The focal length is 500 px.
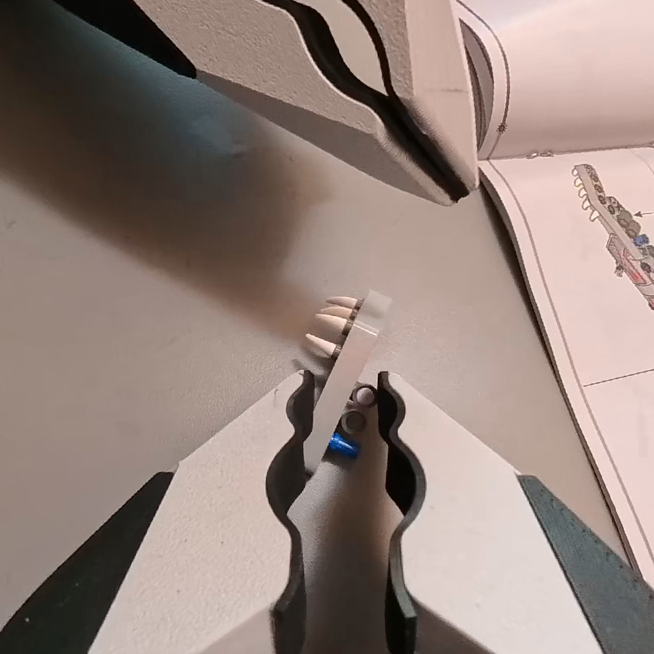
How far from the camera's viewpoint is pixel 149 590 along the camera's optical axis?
2.60 inches

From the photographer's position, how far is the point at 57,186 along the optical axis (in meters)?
0.17

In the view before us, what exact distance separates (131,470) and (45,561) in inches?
1.19

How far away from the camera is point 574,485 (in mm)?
155

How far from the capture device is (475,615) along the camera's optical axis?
0.06 metres

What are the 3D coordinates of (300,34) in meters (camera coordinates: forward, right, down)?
(0.114, -0.005, -0.056)

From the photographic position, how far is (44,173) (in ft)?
0.57

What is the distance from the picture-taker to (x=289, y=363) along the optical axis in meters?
0.16

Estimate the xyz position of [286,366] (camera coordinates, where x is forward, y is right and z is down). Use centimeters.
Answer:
(15.7, -1.3, 1.5)

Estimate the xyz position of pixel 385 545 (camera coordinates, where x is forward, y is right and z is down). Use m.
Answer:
(0.136, 0.017, 0.066)

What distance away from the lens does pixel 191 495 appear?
3.34 inches

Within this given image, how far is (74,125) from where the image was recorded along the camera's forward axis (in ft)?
0.60

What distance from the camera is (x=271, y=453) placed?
0.10 m
